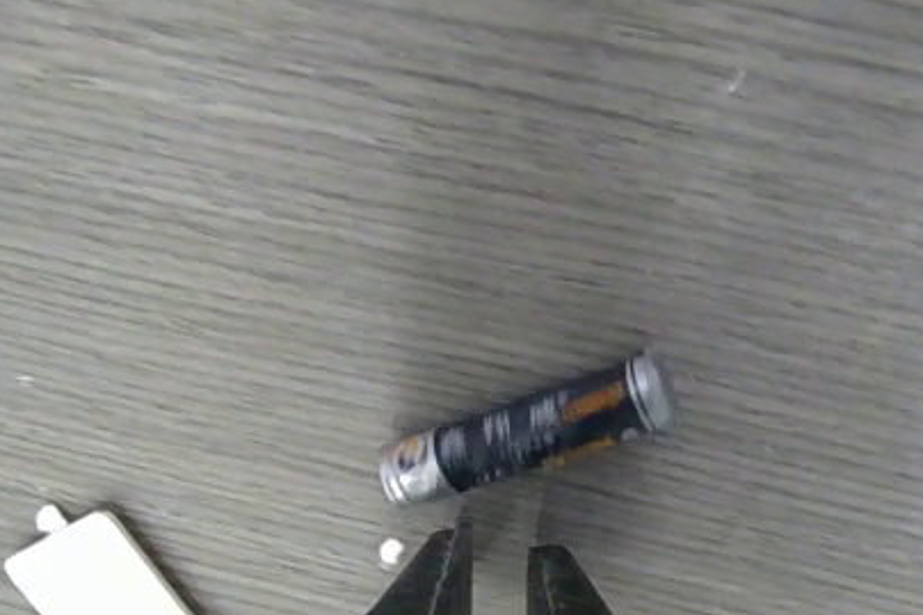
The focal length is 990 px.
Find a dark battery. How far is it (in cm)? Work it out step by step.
Pixel: (613, 405)
Edge pixels: (382, 482), (670, 386)
Size in the image = √((670 - 382)² + (482 - 386)²) = 304 px
True size ≈ 4.5 cm
Distance from the camera = focal length × true size / size in the image = 990 × 4.5 / 304 = 14.7 cm
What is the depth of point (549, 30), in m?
0.12
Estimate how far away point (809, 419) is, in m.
0.14
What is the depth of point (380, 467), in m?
0.15
